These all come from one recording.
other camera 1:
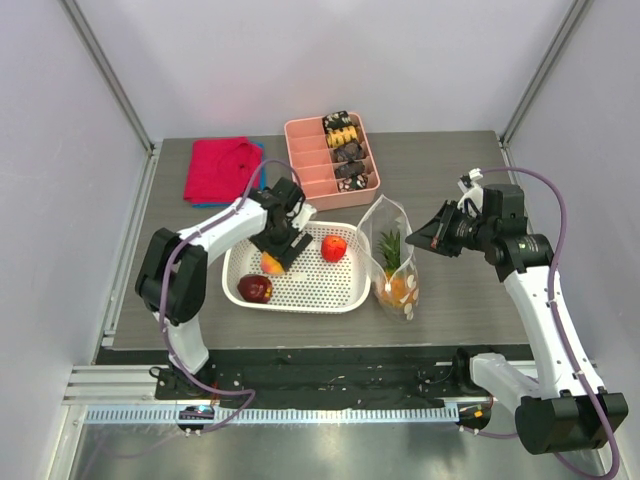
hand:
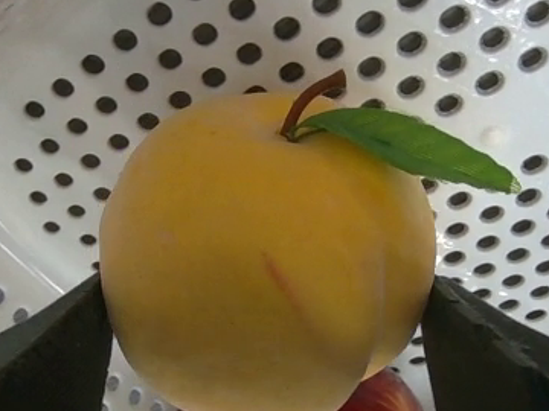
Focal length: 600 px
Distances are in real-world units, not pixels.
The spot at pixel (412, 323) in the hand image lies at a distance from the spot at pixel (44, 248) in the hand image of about 128 mm.
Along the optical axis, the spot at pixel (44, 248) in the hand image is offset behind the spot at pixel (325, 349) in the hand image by 88 mm.
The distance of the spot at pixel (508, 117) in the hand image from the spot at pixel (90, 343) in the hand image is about 122 mm.
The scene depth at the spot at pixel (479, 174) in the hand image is 121 mm.
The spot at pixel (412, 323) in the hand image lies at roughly 132 mm from the camera.
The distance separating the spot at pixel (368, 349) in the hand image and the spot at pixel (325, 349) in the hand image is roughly 11 mm.
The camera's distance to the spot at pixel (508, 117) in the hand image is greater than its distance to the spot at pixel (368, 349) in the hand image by 44 mm.
